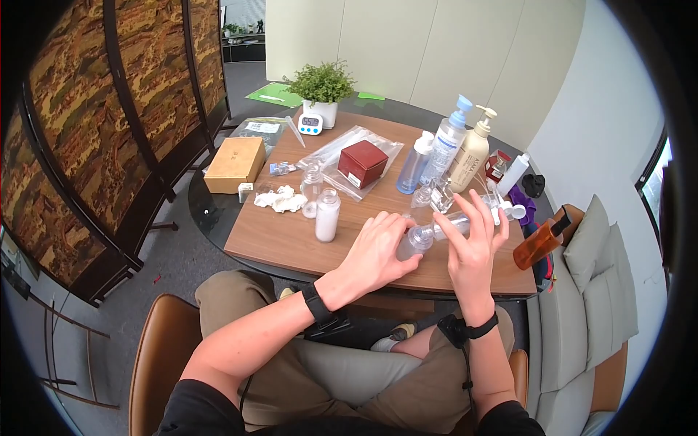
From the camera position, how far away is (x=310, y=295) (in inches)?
11.84

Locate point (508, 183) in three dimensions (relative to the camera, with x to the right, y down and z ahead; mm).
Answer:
(537, -107, 543)

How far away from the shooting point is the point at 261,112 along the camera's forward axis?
1903 mm

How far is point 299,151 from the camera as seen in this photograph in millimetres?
572

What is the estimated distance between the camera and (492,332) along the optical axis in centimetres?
27.2

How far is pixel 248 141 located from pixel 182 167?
46.36 inches

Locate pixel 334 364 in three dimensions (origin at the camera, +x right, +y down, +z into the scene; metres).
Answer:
(-0.006, 0.399, 0.510)

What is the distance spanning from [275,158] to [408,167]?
0.332 m

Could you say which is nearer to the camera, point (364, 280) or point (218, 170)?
point (364, 280)

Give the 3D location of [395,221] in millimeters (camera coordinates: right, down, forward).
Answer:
(93, 7, 352)

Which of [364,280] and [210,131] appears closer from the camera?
[364,280]

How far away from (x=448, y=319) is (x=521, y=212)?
16.70 inches

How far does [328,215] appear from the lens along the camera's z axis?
0.363 metres

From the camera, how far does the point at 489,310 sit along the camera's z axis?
0.910 ft

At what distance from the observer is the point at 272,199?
435mm

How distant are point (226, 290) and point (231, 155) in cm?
31.7

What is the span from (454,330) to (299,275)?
0.298m

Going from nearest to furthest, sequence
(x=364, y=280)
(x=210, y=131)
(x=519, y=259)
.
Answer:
(x=364, y=280) < (x=519, y=259) < (x=210, y=131)

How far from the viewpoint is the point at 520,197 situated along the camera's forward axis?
22.61 inches

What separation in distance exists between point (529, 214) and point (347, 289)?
2.237 feet

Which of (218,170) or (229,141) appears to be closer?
(218,170)

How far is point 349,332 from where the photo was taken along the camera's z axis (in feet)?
2.876

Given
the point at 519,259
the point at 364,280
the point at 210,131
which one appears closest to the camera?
the point at 364,280
